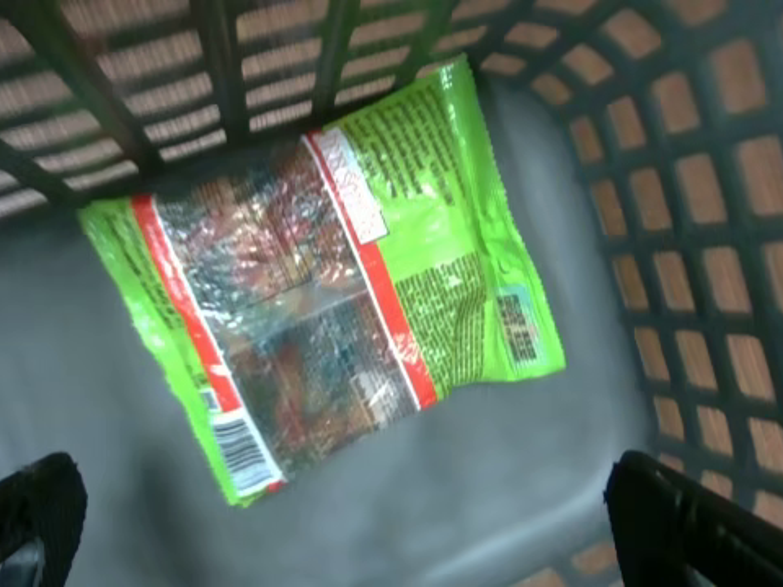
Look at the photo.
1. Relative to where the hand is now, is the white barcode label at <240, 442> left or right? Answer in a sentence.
Relative to the end effector, the white barcode label at <240, 442> falls on the left.
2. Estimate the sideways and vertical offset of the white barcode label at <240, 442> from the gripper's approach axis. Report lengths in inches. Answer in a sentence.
The in-plane displacement from the gripper axis to the white barcode label at <240, 442> amounts to 1.7 in left and 3.1 in down.
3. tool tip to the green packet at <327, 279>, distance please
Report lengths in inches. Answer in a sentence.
Measured from the fingertips, the green packet at <327, 279> is 5.1 in away.
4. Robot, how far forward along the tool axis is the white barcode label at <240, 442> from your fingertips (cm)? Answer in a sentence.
The axial distance from the jaws to the white barcode label at <240, 442> is 9.8 cm.
